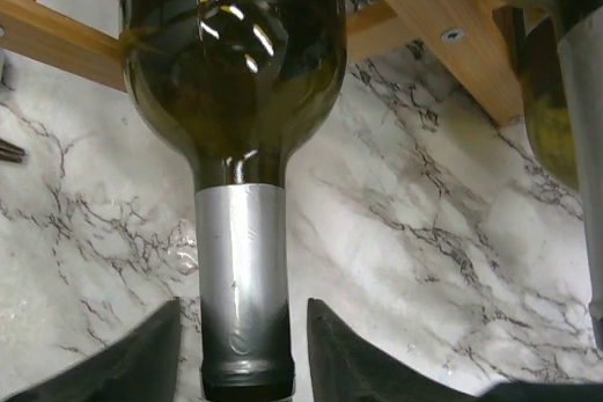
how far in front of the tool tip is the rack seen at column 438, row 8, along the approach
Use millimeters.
Approximately 65 mm.
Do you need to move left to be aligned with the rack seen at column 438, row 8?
No
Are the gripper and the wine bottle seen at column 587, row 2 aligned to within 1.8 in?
No
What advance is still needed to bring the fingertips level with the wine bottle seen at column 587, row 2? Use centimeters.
That'd be 0.6 cm.
